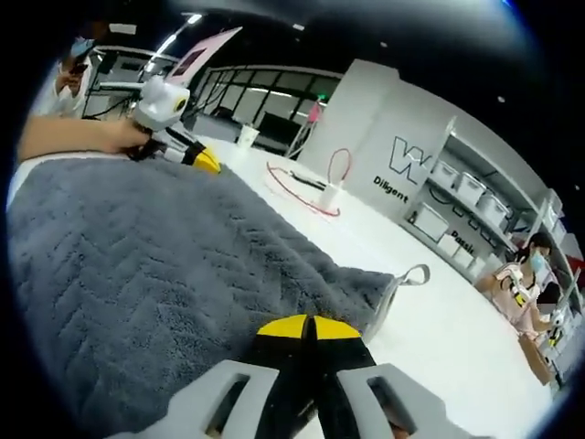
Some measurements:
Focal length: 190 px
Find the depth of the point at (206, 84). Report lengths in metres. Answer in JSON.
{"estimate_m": 4.47}

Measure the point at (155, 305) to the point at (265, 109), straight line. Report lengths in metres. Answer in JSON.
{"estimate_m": 4.55}

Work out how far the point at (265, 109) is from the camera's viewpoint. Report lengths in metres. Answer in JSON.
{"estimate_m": 3.66}

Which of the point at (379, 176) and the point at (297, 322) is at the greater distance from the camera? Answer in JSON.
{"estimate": "point at (379, 176)"}

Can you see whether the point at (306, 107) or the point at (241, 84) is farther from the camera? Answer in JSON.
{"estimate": "point at (241, 84)"}

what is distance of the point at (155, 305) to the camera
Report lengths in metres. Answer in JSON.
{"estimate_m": 0.08}

